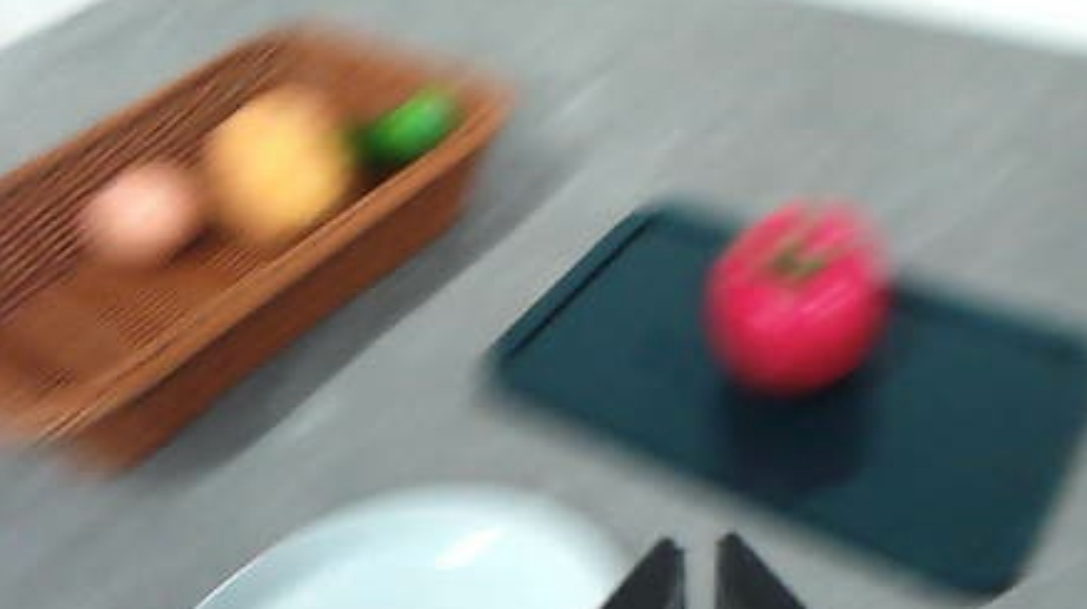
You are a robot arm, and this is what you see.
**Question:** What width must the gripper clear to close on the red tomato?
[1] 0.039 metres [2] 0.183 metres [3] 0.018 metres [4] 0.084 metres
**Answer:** [4]

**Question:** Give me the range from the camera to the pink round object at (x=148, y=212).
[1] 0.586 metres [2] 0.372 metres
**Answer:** [1]

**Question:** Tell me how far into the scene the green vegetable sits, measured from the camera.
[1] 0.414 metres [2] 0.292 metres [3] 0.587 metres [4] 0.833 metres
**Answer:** [3]

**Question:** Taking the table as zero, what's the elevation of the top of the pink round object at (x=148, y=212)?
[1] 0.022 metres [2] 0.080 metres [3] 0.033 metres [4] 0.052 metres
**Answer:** [4]

